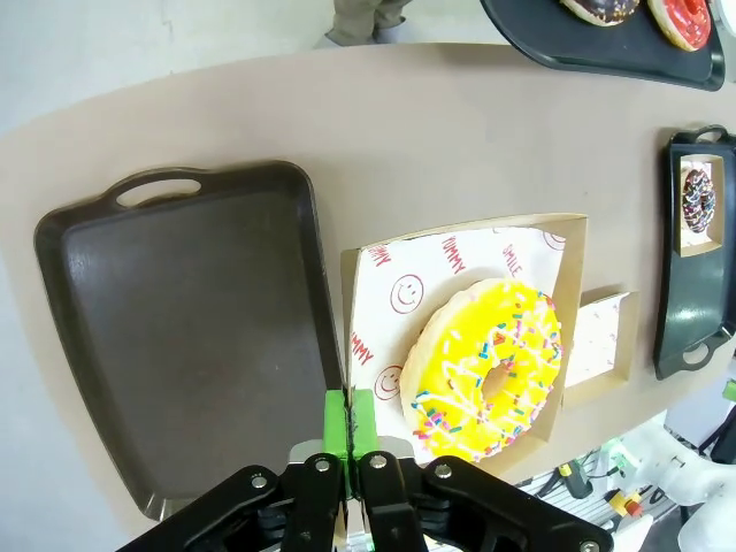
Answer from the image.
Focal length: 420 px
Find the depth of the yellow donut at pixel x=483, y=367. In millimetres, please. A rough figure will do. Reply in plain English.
Maybe 170 millimeters.

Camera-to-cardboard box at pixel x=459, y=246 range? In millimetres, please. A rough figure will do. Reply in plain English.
164 millimeters.

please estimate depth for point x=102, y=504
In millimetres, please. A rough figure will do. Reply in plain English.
The camera is 427 millimeters from point x=102, y=504.

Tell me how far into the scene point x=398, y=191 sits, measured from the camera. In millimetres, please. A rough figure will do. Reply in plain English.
409 millimeters from the camera.

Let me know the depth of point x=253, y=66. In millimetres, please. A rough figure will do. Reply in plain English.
About 351 millimeters from the camera.

